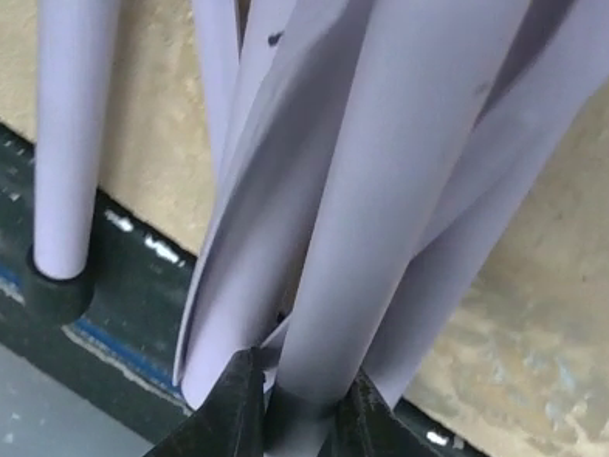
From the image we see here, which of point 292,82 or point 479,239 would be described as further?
point 479,239

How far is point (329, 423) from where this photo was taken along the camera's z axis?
11.9cm

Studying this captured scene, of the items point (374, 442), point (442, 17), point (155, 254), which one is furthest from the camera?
point (155, 254)

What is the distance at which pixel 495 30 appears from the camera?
7.0cm

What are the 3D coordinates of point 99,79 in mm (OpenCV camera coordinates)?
(-40, -29, 136)

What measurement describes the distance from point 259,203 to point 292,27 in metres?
0.03

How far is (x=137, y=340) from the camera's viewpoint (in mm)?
212

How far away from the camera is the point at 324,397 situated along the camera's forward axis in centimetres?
11.2

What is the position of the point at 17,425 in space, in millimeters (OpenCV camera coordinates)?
(-136, 94, 313)

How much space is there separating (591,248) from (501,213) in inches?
0.85

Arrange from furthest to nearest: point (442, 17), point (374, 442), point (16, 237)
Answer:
point (16, 237) → point (374, 442) → point (442, 17)

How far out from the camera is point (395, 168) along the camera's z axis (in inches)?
3.23

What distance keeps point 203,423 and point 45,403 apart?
0.683 ft

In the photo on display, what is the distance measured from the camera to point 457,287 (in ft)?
0.43

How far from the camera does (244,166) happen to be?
0.378ft

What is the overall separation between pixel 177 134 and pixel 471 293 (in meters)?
0.07

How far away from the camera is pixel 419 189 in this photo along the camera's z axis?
8.4 cm

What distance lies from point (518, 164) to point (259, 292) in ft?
0.18

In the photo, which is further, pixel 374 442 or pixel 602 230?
pixel 602 230

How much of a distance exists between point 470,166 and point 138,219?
98mm

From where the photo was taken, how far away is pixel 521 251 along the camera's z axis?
133mm

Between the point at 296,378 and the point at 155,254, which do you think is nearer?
the point at 296,378

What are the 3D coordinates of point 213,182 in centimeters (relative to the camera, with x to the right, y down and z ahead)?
(-2.1, -1.0, 15.6)
